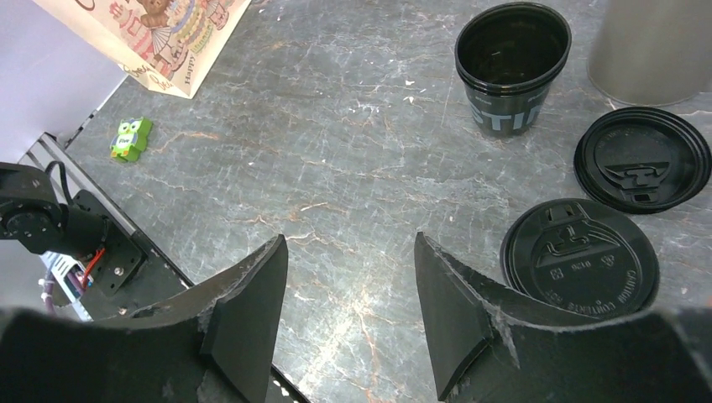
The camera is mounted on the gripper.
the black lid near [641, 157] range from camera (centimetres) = 30.9
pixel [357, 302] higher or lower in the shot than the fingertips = lower
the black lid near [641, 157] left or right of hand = right
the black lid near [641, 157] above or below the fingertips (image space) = above
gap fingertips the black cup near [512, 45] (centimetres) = 28.5
